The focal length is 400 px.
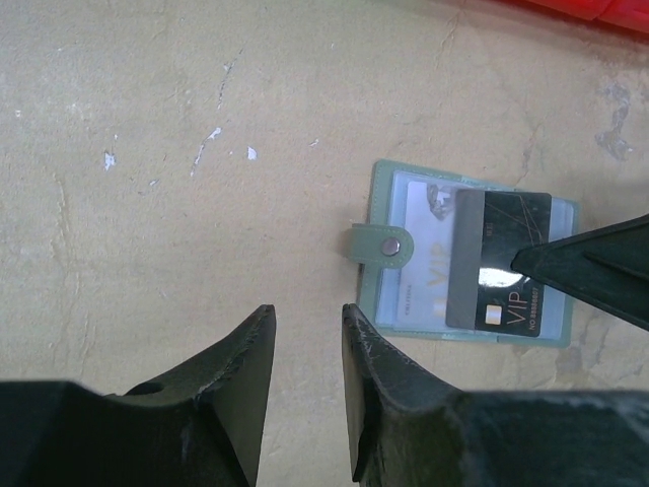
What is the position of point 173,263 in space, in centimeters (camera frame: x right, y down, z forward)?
(-8.1, 0.9, 20.5)

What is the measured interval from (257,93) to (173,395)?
0.187 meters

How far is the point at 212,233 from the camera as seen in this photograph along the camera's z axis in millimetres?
211

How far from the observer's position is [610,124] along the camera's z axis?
29.4 centimetres

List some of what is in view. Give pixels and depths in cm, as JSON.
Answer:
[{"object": "black card", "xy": [502, 264], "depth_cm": 23.8}]

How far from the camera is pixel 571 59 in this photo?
0.283 m

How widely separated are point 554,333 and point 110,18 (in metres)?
0.325

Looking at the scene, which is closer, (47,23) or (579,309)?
(47,23)

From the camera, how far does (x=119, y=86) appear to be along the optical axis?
198 mm

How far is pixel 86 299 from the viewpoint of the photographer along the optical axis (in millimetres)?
193

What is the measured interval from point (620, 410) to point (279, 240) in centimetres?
19.7

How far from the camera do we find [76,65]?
7.56 inches

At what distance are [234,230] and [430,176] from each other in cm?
12.5

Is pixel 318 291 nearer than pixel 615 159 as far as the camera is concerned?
Yes

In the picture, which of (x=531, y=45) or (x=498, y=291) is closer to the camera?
(x=498, y=291)

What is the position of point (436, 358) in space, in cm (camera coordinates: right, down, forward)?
(6.8, 7.1, 25.0)

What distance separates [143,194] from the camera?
201 millimetres

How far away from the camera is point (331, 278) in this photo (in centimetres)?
23.0
